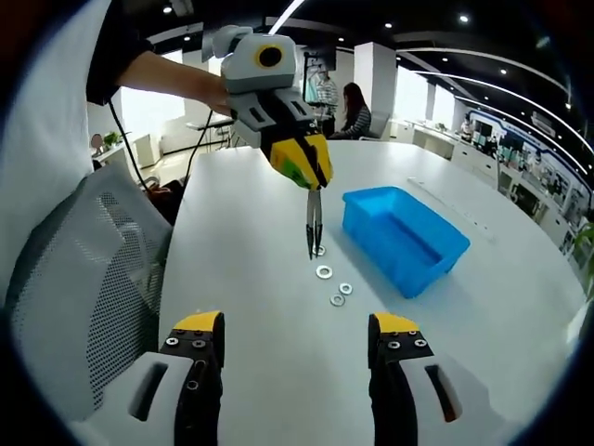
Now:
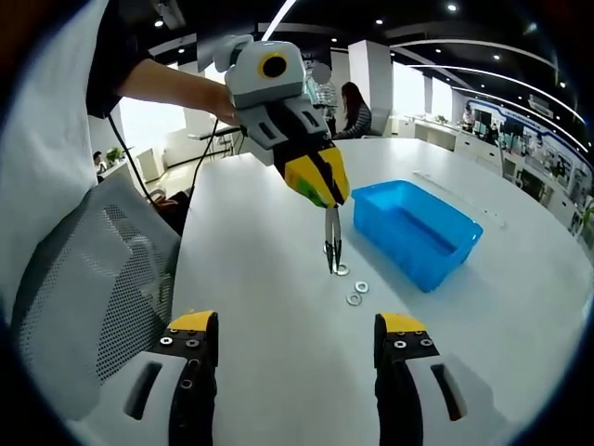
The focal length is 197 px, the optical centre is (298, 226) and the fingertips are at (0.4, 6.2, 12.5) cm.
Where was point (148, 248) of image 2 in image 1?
[139, 234]
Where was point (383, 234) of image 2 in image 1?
[371, 239]
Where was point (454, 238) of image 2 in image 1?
[441, 248]
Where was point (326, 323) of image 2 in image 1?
[309, 322]
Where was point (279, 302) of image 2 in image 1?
[264, 298]
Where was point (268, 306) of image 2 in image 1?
[254, 301]
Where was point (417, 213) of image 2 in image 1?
[406, 220]
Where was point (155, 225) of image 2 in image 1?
[148, 213]
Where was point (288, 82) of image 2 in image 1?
[281, 73]
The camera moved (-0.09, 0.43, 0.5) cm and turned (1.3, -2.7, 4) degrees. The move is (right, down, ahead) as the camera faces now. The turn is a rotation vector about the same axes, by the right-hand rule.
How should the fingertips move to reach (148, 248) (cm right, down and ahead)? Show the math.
Match in image 1: (139, 234)
Lens distortion: too large to triangulate
Depth by eye: about 21.9 cm
Right of the camera: about -21.2 cm
Down from the camera: about 3.1 cm
From the fingertips = (right, down, depth) - fingertips = (-21.2, 3.1, 21.9) - (0.4, 6.2, 12.5) = (-21.6, -3.1, 9.4) cm
Would closing now pinch that exact spot? no
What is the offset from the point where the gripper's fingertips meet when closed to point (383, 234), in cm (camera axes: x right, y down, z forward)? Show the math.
Match in image 1: (371, 239)
Lens distortion: small
Corrected for the turn = (371, 239) rotated by (-1.3, 2.7, -4) degrees = (383, 238)
Shift in y = 238 - 234 = 4 px, too small to triangulate
Depth by eye: about 22.4 cm
Right of the camera: about 10.4 cm
Down from the camera: about 0.9 cm
From the fingertips = (right, down, depth) - fingertips = (10.4, 0.9, 22.4) - (0.4, 6.2, 12.5) = (10.0, -5.3, 9.9) cm
Would closing now pinch that exact spot? no
